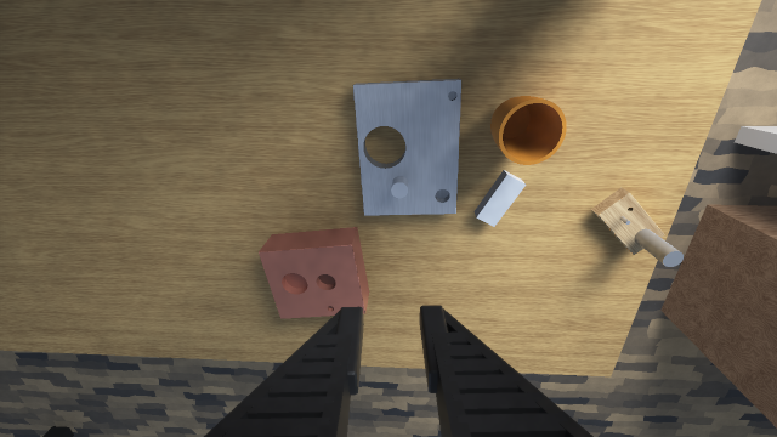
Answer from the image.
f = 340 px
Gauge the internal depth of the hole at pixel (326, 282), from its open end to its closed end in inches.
0.5

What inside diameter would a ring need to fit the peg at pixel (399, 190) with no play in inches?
0.8

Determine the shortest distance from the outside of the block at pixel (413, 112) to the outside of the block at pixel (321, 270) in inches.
1.2

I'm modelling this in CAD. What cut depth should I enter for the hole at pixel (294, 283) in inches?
0.6

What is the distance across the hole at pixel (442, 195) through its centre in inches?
0.8

